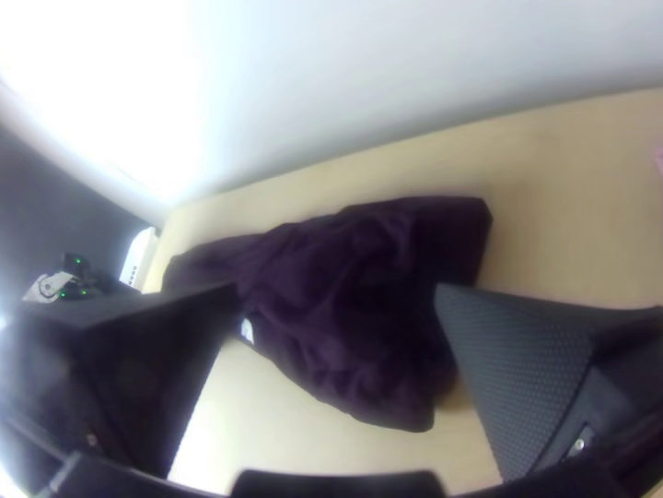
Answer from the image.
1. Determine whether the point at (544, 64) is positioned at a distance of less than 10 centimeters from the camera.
no
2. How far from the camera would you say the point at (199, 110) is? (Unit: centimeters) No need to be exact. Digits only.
57
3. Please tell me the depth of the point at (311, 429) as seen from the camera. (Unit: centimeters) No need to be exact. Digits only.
30
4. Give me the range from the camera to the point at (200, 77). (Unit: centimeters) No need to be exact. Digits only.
48
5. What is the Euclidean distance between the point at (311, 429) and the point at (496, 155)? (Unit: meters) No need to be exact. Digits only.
0.35
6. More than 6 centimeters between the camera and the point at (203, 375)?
yes
